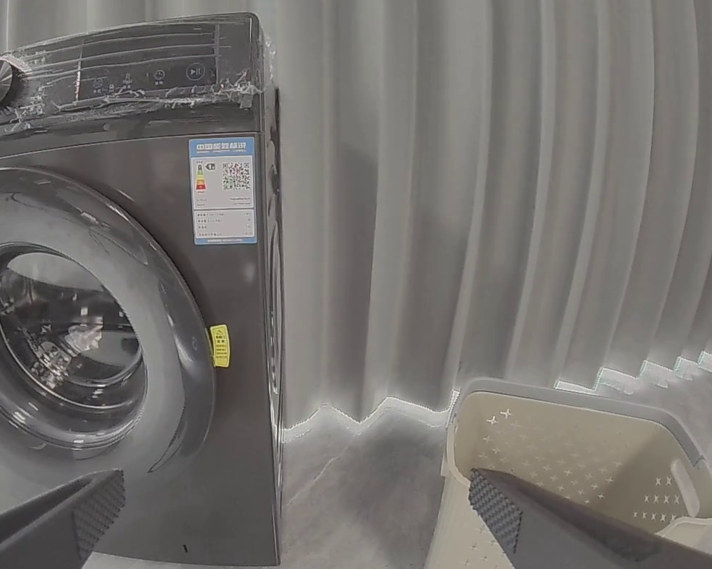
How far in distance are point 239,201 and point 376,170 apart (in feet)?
1.622

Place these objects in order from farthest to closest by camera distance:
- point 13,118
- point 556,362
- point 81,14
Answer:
point 556,362, point 81,14, point 13,118

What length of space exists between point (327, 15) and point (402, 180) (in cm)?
39.9

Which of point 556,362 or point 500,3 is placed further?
point 556,362

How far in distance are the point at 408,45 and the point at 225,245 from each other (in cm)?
65.9

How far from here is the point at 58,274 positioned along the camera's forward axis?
397 mm

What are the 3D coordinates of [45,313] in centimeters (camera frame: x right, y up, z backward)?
(-43.3, -4.1, -41.8)

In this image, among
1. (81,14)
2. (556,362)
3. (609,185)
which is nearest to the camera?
(81,14)

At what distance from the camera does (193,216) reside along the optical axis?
1.174ft

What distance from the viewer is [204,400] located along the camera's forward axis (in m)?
0.408

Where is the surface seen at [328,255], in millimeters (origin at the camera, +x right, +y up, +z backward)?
(-64, 69, -882)

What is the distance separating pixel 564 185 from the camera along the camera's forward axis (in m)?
0.911

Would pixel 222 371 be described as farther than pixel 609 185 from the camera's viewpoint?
No

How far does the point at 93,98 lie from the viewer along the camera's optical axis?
11.49 inches

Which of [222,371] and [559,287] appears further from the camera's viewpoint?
[559,287]

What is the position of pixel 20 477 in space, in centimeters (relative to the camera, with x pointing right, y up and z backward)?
(-54.5, -33.1, -42.8)

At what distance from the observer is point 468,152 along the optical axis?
83.3 cm

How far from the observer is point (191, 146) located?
335 millimetres

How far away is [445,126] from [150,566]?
1.100 m

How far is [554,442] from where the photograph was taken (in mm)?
596

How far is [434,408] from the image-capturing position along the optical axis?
104.5 cm

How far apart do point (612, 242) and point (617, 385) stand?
541mm

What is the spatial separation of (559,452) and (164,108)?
0.769m
